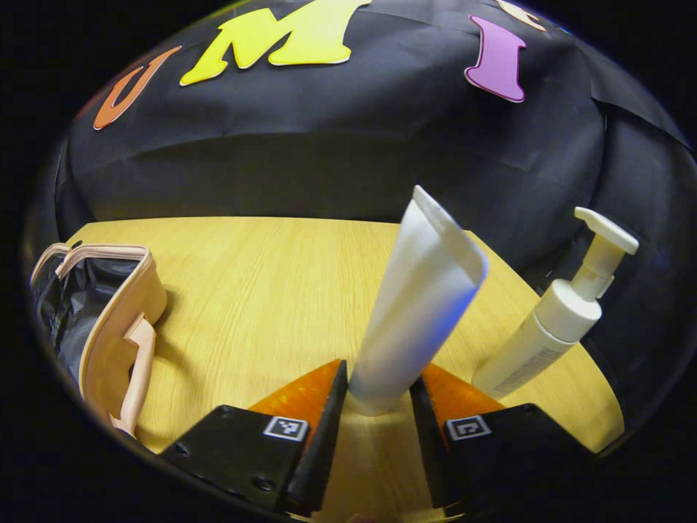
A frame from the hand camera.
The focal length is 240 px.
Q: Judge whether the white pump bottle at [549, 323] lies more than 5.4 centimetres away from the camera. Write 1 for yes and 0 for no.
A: 1
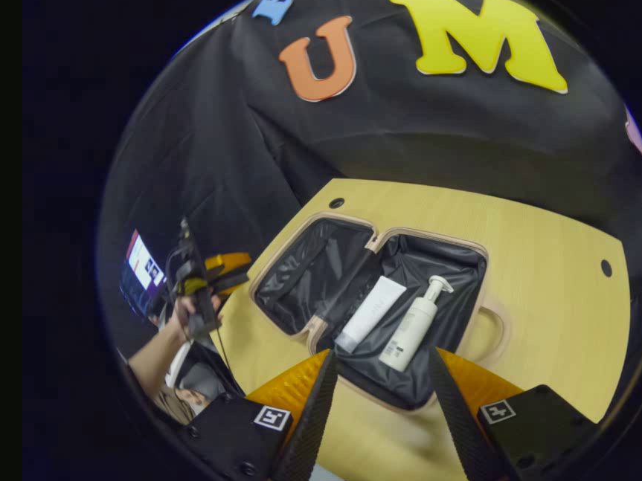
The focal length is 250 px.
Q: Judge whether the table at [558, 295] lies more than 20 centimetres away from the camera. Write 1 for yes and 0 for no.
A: 1
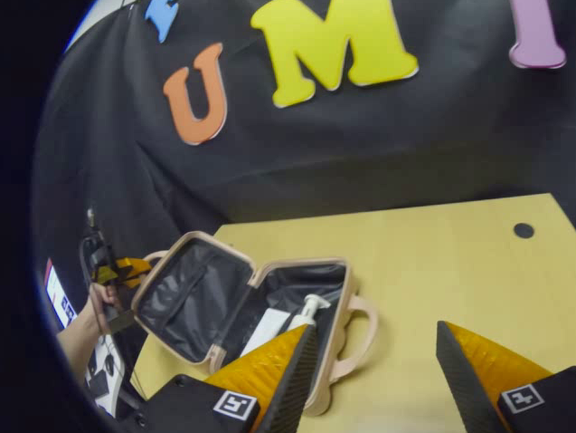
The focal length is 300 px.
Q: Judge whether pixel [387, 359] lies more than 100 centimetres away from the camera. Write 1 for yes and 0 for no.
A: 0
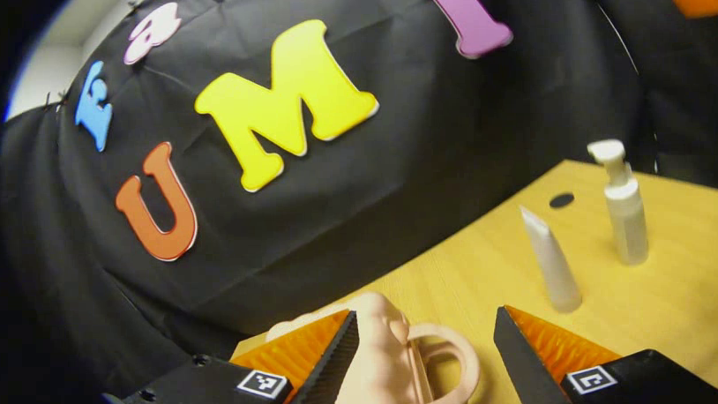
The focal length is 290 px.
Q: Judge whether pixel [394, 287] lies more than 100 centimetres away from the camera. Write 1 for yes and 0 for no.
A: 0
